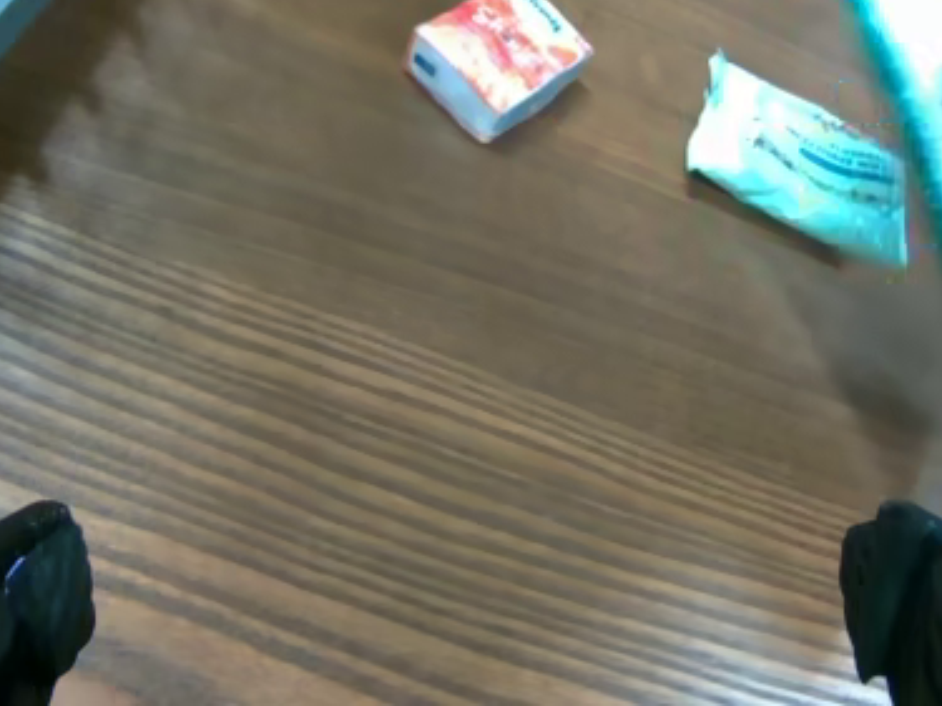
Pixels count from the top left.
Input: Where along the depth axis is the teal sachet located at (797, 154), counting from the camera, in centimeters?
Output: 40cm
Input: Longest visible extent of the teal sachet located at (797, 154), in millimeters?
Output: 120mm
